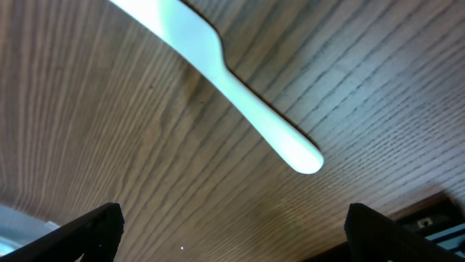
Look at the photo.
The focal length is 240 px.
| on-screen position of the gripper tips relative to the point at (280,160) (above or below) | below |
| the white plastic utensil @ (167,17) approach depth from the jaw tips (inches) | 2 |
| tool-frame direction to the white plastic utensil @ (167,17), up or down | up |
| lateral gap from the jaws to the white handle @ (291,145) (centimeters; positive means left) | -4 |
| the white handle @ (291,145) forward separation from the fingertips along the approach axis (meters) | 0.07 |
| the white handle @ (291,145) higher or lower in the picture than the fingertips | higher |
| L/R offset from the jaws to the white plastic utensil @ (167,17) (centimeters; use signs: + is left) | +3 |
